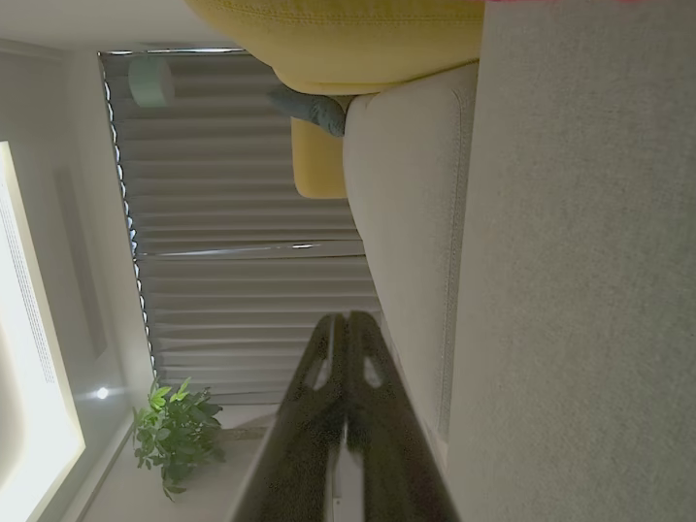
Prompt: Which is the far one, the spot at 42,120 or the curtain near 245,222?
Response: the curtain near 245,222

Prompt: What is the distance between the camera and the spot at 383,44?
Response: 0.55 meters

Prompt: how far away is the spot at 539,188 from the camera in this shot
Response: 0.25 meters

